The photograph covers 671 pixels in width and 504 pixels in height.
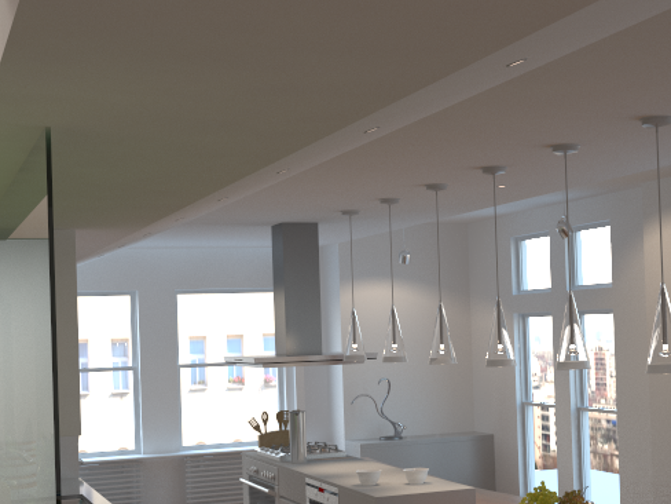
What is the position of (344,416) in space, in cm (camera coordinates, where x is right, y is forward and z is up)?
(8, 1109, -150)

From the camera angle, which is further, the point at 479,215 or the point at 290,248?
the point at 479,215

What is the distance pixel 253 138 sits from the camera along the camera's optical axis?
10.9 feet

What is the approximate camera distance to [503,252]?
35.7 ft

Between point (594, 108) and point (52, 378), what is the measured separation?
2.32 meters

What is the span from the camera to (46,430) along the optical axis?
10.5ft

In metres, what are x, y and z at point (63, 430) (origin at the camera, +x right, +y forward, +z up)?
(-1.28, 5.86, -0.85)

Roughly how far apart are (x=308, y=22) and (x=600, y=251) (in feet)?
25.2

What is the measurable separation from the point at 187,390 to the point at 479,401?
2713 millimetres

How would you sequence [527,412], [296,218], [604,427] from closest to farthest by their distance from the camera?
[296,218] → [604,427] → [527,412]

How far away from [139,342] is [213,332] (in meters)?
0.72

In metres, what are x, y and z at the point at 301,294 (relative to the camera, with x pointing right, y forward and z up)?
(-0.24, 8.84, -0.30)

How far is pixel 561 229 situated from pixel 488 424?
12.2 feet

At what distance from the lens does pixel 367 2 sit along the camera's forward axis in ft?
6.44

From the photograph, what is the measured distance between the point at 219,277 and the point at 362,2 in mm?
9494

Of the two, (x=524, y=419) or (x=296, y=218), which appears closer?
(x=296, y=218)

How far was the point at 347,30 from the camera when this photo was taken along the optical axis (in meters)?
2.15

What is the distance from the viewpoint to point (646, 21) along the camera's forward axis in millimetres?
3170

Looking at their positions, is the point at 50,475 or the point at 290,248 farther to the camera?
the point at 290,248

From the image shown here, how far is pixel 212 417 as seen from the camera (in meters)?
11.4

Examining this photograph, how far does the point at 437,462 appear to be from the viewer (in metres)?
10.9

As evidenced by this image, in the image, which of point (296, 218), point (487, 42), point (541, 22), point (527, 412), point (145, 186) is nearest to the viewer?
point (541, 22)

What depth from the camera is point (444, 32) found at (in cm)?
217
